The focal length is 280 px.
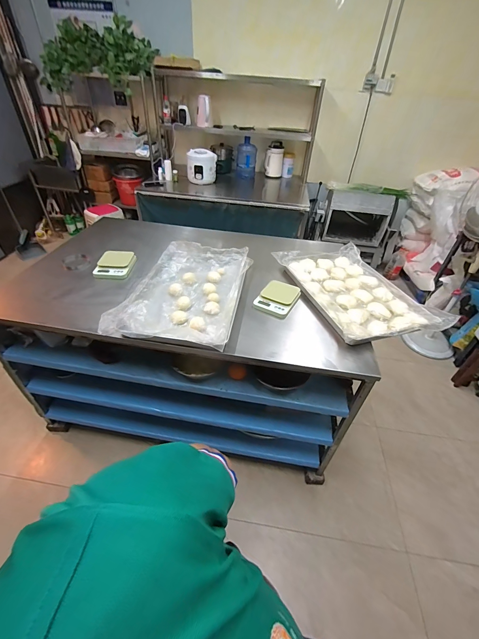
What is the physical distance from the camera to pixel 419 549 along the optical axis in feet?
4.447

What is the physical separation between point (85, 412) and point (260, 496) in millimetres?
1116

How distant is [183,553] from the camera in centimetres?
16.5

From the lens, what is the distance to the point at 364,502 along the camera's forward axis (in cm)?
149.5

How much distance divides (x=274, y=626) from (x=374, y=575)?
1.443 meters

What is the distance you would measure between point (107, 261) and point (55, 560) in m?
1.376

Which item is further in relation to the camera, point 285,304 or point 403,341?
point 403,341

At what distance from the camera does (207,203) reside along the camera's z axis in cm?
257.4

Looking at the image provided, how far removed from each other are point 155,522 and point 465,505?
2.011 m

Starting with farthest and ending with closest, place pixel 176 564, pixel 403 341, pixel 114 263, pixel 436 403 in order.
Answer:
pixel 403 341
pixel 436 403
pixel 114 263
pixel 176 564

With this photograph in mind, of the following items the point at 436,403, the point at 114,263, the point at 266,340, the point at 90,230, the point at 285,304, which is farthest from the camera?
the point at 436,403

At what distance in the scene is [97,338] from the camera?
3.496 ft

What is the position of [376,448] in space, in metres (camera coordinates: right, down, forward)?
(0.784, 0.734, 1.602)

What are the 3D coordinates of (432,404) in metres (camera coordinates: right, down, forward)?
(1.276, 0.563, 1.856)

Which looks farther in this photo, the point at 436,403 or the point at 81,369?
the point at 436,403

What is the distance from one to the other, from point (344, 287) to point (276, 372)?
520 mm

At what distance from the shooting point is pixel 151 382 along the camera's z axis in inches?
45.53

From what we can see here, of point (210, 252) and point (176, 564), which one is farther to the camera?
point (210, 252)

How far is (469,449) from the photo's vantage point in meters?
1.669

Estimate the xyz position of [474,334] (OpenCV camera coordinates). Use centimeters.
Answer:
(167.6, 10.6, 200.3)

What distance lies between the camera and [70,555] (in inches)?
5.70

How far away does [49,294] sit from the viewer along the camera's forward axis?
1.293m

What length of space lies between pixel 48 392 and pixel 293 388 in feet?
4.323
